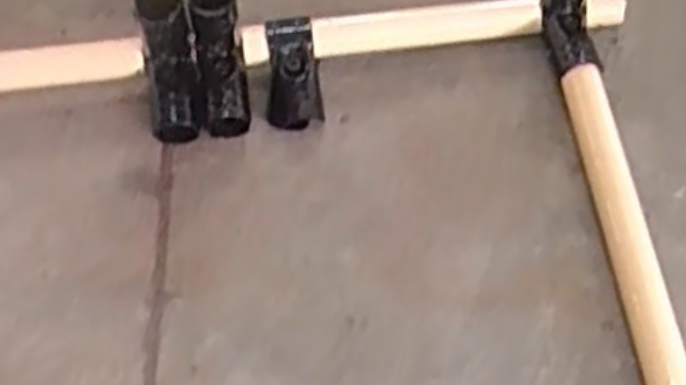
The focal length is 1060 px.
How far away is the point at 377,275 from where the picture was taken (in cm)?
68.9

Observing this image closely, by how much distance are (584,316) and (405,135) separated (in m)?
0.184

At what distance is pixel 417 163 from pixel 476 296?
11.3 cm

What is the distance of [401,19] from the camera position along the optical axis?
0.773m

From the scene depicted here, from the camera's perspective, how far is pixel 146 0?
746 millimetres

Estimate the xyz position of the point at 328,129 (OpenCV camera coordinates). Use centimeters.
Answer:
(-1.0, -4.5, 75.2)

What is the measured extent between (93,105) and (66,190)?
3.10 inches

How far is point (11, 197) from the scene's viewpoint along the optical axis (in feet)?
2.410

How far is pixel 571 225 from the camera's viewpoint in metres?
0.696

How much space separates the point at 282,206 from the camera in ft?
2.377

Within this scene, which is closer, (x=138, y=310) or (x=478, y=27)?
(x=138, y=310)

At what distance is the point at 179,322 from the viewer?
671 mm

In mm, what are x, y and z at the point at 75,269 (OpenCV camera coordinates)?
(-173, 50, 702)

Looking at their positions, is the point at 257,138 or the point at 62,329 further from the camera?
the point at 257,138

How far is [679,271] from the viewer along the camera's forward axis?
2.232 feet

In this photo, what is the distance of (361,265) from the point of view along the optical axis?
69.5cm

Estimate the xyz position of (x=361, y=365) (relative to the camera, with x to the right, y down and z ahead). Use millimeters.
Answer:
(11, 106, 653)

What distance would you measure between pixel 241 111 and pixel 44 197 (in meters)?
0.144

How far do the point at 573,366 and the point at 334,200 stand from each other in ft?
0.640

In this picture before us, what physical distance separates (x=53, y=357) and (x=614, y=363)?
344 millimetres

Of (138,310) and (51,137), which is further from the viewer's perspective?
(51,137)
